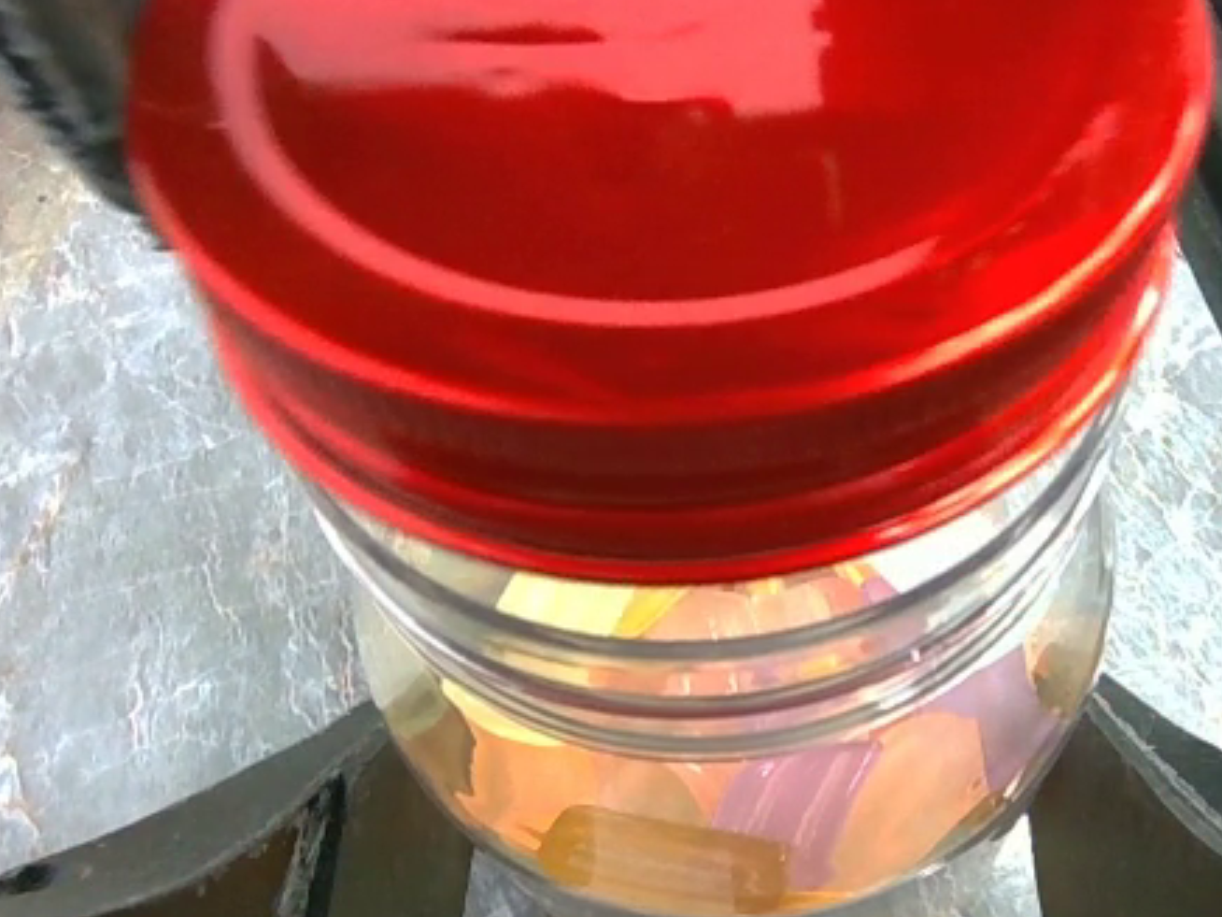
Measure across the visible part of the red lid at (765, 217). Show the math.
Actual span ≈ 5.3 cm
Opposite edges: (152, 217), (1170, 217)
Span in pixels = 1170 - 152 = 1018 px
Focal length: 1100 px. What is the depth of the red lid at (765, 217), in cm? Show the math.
Distance from the camera = focal length * actual span / span in pixels = 1100 * 5.3 / 1018 = 5.7 cm
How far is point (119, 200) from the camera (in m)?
0.067
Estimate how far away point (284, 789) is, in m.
0.095
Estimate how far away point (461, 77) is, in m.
0.060
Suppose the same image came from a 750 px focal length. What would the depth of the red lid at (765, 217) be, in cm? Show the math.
Distance from the camera = focal length * actual span / span in pixels = 750 * 5.3 / 1018 = 3.9 cm
